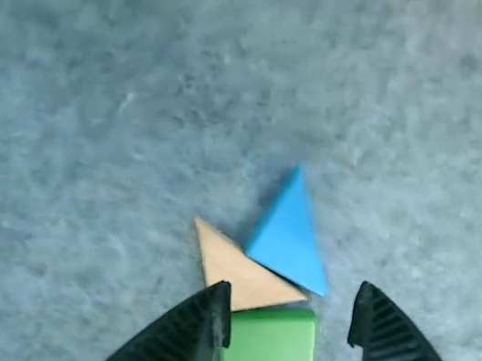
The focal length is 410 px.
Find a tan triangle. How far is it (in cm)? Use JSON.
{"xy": [234, 270], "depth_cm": 14.2}
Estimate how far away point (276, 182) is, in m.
0.144
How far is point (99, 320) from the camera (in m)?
0.152
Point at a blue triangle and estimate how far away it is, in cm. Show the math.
Pixel: (289, 231)
Edges: (245, 245), (315, 230)
Apparent span = √((315 − 245)² + (245 − 230)²) = 72 px
Physical span ≈ 2.5 cm
Distance from the camera = focal length × physical span ÷ apparent span = 410 × 2.5 ÷ 72 = 14.2 cm
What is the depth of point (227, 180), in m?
0.143
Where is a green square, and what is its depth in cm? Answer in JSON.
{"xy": [268, 356], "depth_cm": 15.0}
